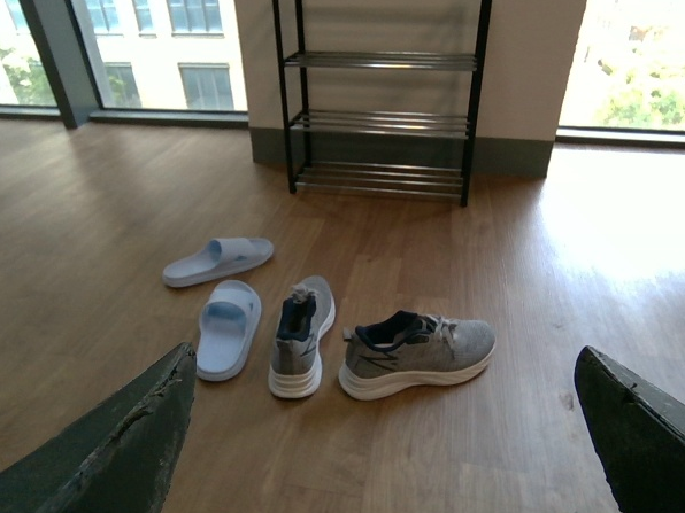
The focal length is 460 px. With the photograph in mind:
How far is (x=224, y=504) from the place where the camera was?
595 millimetres

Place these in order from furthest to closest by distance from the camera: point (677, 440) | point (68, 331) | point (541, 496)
point (68, 331) > point (541, 496) > point (677, 440)

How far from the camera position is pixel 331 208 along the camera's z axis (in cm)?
125.5

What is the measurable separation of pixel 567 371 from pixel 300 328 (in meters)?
0.445

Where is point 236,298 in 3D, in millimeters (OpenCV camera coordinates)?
(-200, 80, 866)

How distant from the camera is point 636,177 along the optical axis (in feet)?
4.624

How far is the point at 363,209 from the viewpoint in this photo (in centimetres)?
124.7

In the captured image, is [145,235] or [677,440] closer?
[677,440]

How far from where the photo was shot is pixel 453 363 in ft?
2.373

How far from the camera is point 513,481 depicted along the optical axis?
23.76 inches

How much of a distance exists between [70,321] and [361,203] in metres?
0.752

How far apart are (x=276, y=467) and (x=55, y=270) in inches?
28.50

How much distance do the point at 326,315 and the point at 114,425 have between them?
0.767m

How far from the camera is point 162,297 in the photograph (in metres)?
0.941

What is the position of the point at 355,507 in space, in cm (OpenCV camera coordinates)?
(1.7, 32.4, 58.6)

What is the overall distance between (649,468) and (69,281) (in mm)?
1119

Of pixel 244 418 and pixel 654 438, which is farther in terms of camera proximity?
pixel 244 418

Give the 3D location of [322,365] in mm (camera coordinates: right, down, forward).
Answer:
(-34, 185, 778)

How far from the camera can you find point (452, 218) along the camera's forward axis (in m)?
1.197

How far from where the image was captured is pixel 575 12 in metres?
1.146

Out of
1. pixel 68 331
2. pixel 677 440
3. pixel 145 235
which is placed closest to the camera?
pixel 677 440

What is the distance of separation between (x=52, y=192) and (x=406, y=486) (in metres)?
1.320

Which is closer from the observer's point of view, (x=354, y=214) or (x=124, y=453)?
(x=124, y=453)
